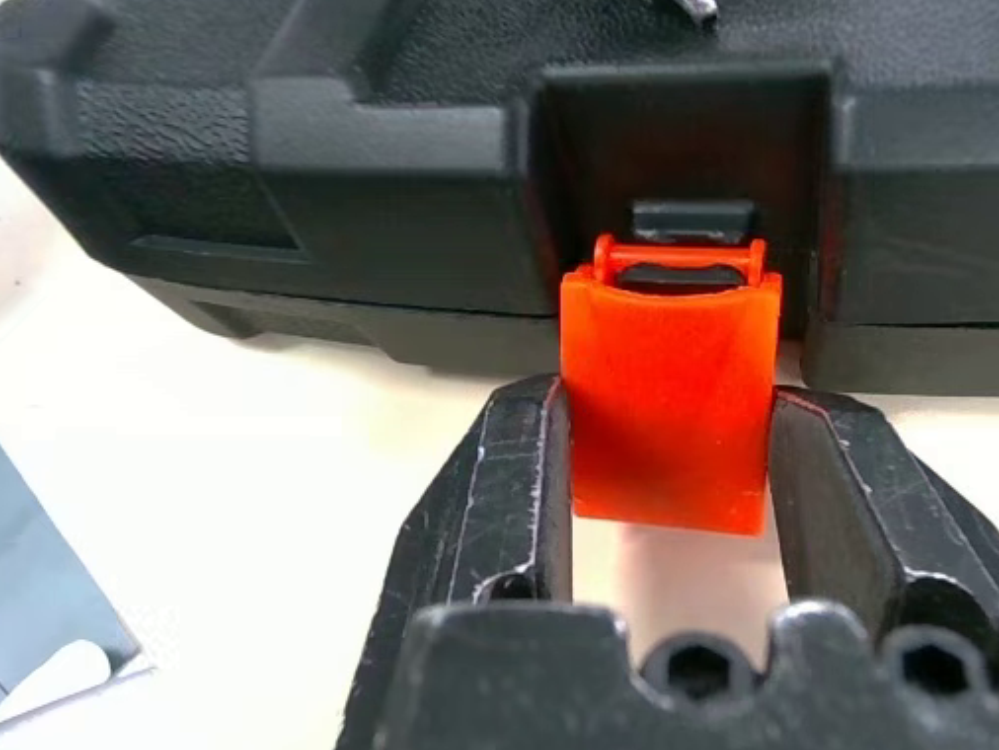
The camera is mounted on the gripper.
Operator: What's the overall length of the orange latch seen at (668, 374)?
Robot: 3.9 cm
Operator: From where this photo was taken, how far away is the orange latch seen at (668, 374)?
Robot: 10.1 cm
Operator: Edge to edge, how wide is the orange latch seen at (668, 374)?
Robot: 2.7 cm
